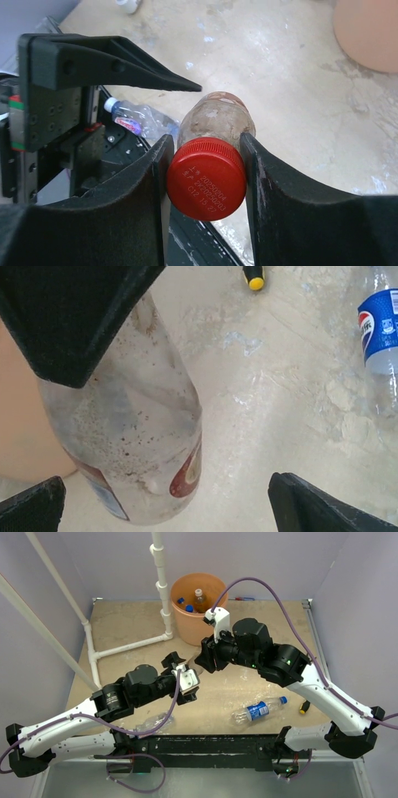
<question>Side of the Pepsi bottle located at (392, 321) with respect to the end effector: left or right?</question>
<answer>right</answer>
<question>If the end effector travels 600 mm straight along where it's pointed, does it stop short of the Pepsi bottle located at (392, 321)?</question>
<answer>Nope</answer>
